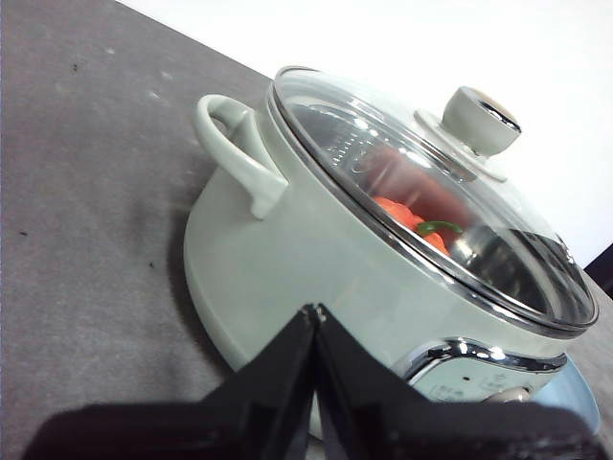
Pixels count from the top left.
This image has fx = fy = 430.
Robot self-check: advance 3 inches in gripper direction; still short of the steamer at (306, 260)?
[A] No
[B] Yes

A

